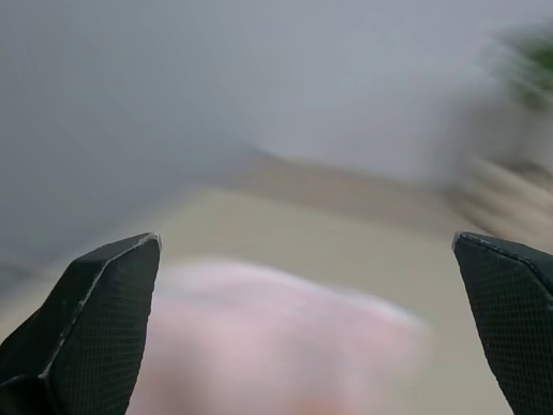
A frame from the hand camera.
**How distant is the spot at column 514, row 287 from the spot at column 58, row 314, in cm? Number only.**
7.8

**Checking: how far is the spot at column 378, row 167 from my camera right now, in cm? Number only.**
81.8

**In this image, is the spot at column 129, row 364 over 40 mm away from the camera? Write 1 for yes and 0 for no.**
1

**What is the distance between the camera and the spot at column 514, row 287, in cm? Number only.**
7.8

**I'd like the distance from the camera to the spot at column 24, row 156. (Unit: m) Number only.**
0.851

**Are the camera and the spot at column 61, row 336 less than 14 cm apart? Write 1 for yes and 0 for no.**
1

